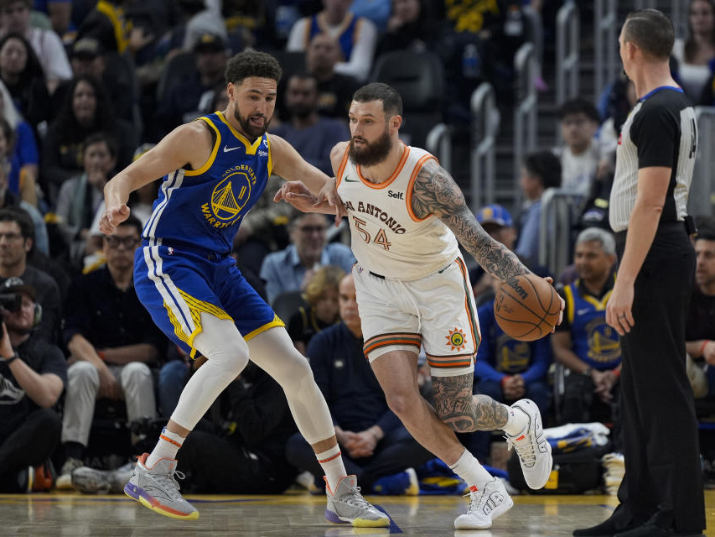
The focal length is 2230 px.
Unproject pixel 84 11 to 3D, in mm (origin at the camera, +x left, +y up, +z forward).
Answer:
(3371, 3170, 27459)

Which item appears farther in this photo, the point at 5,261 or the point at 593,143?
the point at 593,143

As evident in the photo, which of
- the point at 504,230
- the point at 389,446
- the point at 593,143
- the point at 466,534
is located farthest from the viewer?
the point at 593,143

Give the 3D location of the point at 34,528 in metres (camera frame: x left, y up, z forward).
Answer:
(1.60, -1.29, 11.06)

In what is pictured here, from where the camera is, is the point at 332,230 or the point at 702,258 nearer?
the point at 702,258

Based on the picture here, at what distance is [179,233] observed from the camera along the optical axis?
1122 cm

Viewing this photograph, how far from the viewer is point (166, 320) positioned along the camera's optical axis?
433 inches

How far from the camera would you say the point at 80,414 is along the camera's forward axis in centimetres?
1539

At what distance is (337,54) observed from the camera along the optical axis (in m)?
23.5

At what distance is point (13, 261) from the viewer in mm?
16056

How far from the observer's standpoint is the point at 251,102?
11.1 meters

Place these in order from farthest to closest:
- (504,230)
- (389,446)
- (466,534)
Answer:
(504,230), (389,446), (466,534)

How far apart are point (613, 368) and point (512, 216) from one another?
7504 millimetres

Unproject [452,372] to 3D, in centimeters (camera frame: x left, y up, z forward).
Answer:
(-46, -51, 1090)

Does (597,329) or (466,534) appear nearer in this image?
(466,534)

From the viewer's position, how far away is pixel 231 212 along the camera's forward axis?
11.4 meters

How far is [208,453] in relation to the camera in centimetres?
1491

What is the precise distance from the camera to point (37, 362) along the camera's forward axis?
1541 centimetres

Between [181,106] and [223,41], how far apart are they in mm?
1003

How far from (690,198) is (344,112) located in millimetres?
5078

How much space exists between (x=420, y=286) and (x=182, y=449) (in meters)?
4.31

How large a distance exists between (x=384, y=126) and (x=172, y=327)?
4.85 ft

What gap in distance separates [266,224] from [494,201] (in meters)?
5.49
